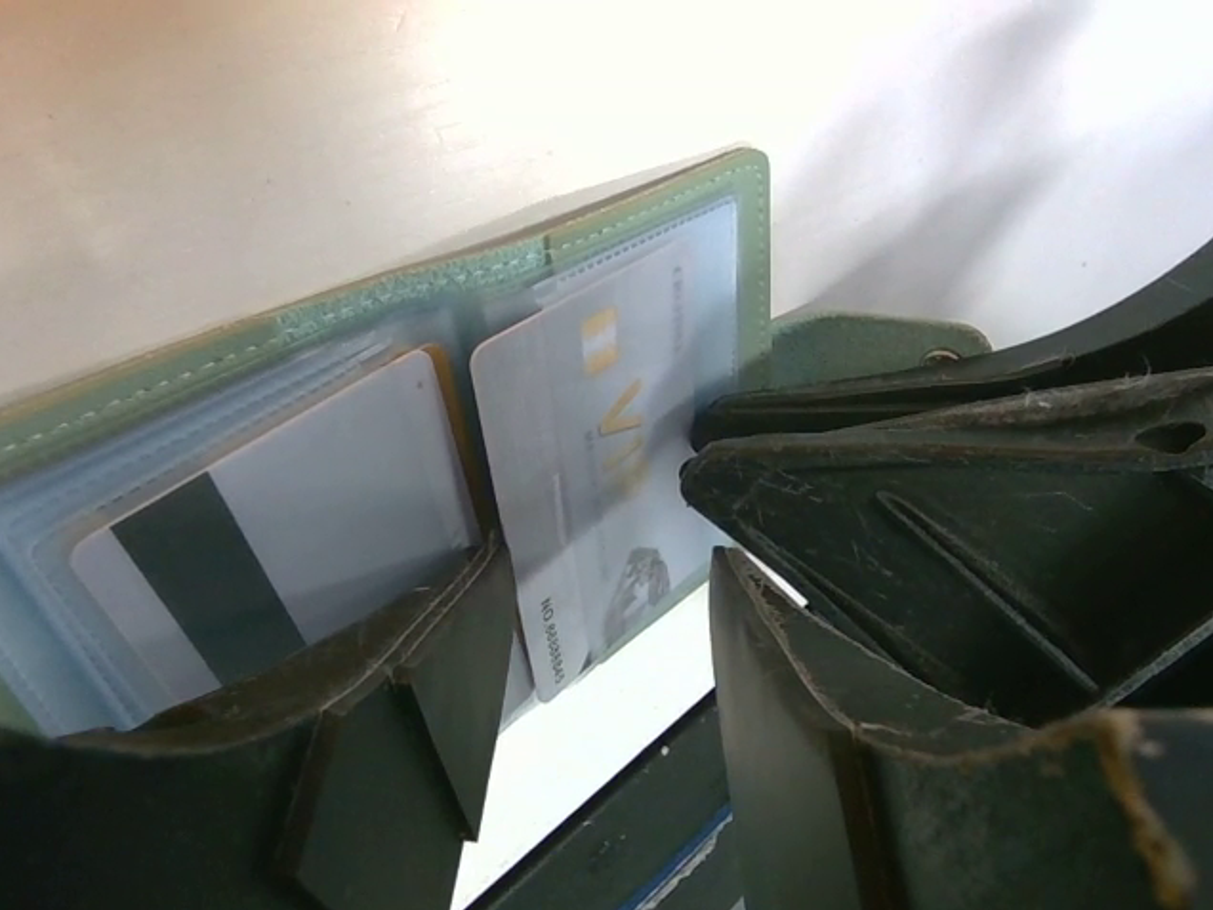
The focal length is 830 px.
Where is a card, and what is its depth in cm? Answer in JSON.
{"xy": [323, 519], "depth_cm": 13.1}
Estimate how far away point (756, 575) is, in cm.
12.1
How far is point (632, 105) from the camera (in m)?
0.140
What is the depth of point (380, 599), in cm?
14.5
